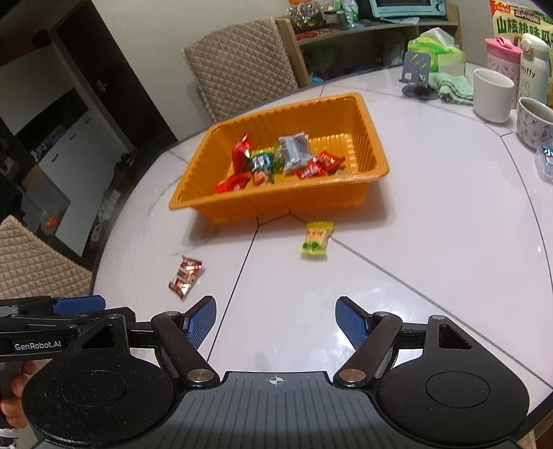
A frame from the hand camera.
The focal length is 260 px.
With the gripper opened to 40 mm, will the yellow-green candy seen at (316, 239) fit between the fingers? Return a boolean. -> True
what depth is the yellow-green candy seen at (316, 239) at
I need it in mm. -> 288 mm.
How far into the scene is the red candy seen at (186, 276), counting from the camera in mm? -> 319 mm.
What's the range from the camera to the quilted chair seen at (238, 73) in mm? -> 985 mm.
